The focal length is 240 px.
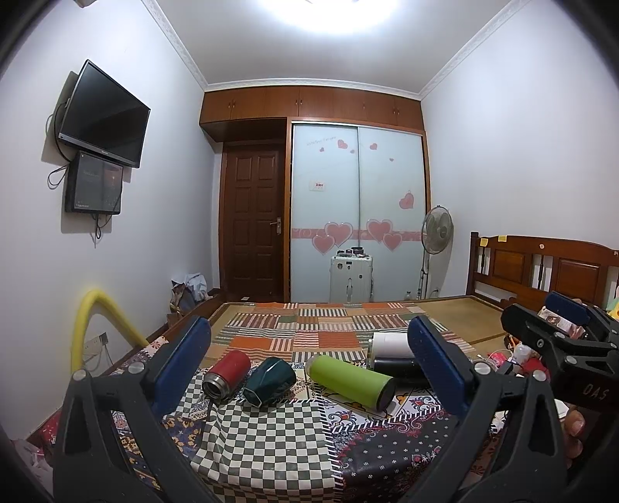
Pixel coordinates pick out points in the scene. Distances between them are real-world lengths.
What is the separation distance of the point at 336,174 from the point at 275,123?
0.900 meters

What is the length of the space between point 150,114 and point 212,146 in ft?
4.848

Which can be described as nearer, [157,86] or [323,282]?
[157,86]

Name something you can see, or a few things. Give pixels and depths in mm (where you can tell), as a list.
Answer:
- red cup [228, 373]: 369 mm
- bed [332, 321]: 1253 mm
- black bottle [394, 368]: 383 mm
- lime green bottle [350, 381]: 356 mm
- dark green cup [271, 381]: 351 mm
- yellow foam tube [80, 329]

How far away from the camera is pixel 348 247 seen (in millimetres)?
2373

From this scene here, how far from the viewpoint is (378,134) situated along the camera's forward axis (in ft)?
7.469

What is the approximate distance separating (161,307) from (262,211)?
170.7 cm

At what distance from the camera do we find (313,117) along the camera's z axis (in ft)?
7.267

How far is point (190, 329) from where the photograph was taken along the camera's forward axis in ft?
0.303

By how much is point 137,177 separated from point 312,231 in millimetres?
1657

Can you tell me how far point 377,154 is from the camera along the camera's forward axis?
2.299 meters

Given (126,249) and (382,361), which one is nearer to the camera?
(382,361)

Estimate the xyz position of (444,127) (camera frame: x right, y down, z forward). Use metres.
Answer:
(1.343, -1.215, 1.859)

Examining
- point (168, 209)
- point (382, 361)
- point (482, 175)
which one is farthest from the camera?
point (168, 209)

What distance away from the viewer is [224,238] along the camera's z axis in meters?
2.905

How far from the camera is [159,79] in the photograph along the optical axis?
47.67 inches

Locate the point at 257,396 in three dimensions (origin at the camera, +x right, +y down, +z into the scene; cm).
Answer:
(-8.4, 23.8, 32.5)

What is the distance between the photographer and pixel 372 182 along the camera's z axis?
232.5 cm
